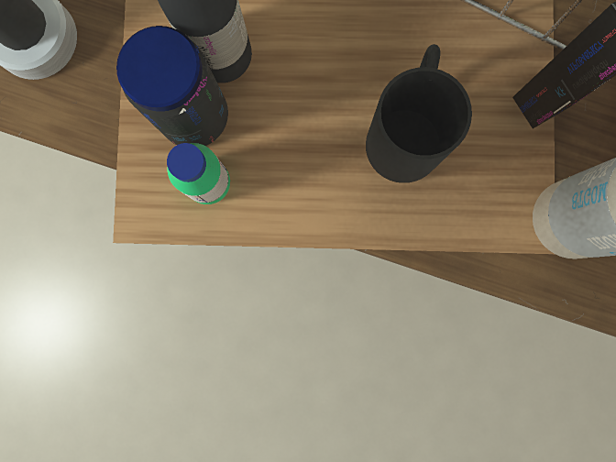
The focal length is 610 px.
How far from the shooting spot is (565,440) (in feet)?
4.108

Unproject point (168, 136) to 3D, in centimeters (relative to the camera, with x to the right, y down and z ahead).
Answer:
(-12.7, -8.6, 55.3)

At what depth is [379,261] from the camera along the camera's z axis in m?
1.287

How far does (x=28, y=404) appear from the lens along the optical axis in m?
1.273

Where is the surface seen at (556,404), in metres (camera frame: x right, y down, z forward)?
(0.506, 0.354, 1.258)

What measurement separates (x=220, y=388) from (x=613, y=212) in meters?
0.988

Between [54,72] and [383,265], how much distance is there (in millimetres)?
831

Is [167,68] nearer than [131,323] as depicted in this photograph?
Yes

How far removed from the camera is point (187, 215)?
0.592m

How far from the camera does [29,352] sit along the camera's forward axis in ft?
4.205

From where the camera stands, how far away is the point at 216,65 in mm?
554

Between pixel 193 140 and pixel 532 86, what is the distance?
0.309 meters

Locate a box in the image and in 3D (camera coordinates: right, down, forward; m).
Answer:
[601,54], at (0.206, -0.124, 0.435)

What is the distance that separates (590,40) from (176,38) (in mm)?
302

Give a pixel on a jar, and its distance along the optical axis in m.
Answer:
(172, 85), 0.460 m

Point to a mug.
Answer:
(418, 121)

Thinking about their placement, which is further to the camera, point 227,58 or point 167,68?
point 227,58

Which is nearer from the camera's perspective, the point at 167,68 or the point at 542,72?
the point at 167,68

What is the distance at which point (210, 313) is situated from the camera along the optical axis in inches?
50.51

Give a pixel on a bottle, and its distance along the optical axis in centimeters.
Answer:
(198, 173), 49.1 centimeters

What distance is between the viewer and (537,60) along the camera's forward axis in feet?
1.968
